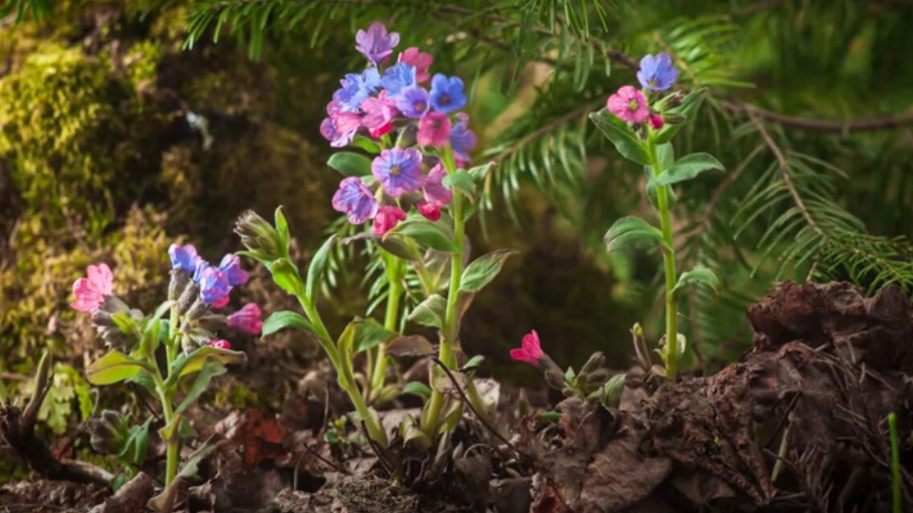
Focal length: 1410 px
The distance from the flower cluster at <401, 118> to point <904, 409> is 19.2cm.
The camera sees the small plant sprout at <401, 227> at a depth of 48.7cm.
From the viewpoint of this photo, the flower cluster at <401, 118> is 47.5cm away.
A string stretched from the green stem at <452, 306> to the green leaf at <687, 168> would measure 9.5cm.
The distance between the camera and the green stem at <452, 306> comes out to 49.7cm.
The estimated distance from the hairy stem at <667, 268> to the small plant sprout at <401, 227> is 9.6cm.
